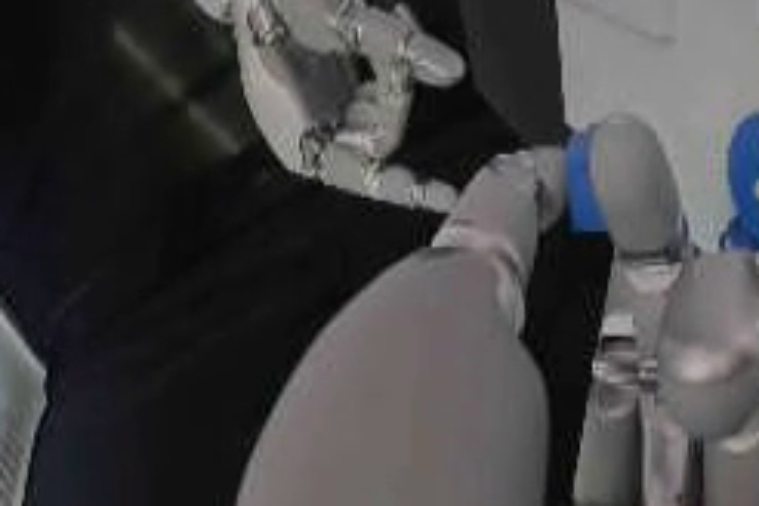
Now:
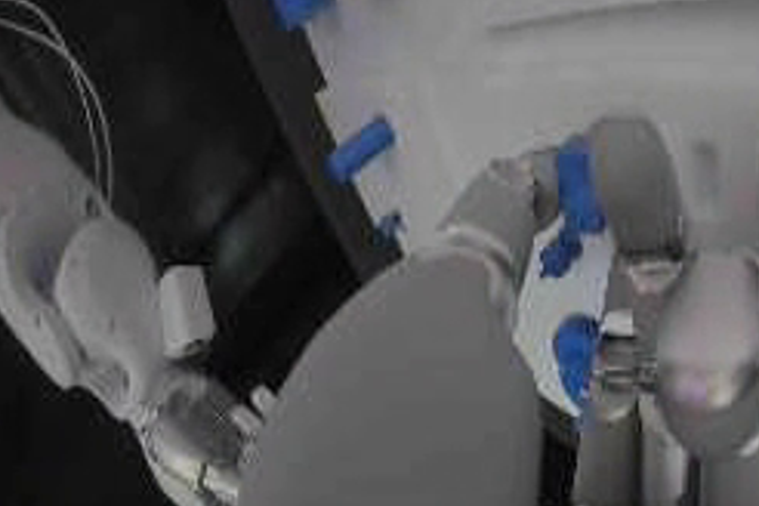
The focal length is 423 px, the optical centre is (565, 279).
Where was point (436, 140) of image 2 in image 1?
out of view
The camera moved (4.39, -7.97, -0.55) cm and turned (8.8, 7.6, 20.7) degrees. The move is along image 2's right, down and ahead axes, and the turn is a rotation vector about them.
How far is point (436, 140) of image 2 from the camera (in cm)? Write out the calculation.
Same point in image 1: out of view, so can't triangulate
Estimated depth ≈ 19.4 cm
